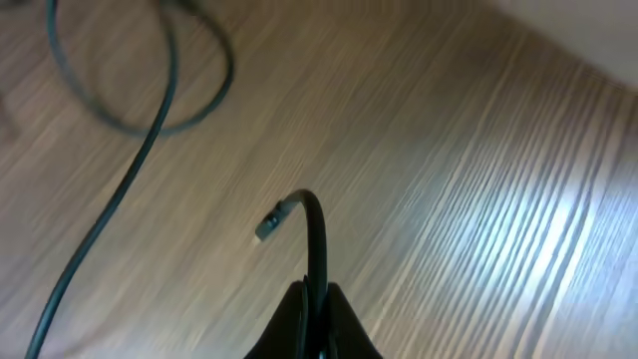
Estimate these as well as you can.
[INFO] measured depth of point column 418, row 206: 12 inches
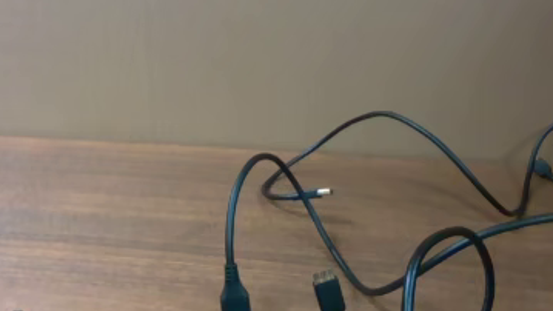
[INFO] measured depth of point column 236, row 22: 23 inches
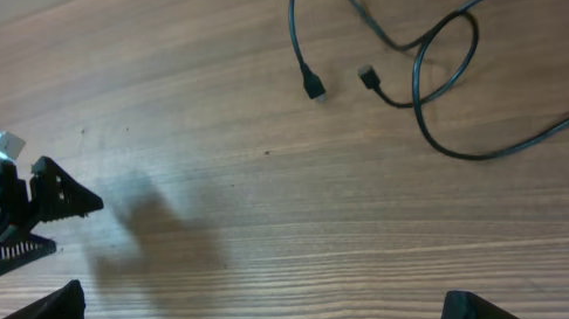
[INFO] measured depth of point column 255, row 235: 16 inches
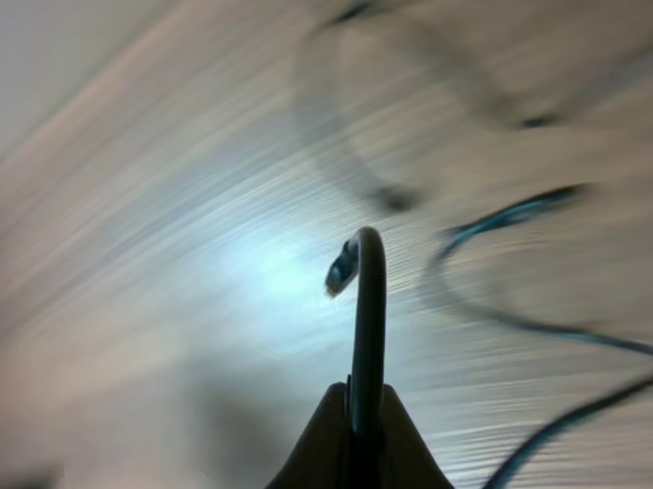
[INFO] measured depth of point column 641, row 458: 11 inches
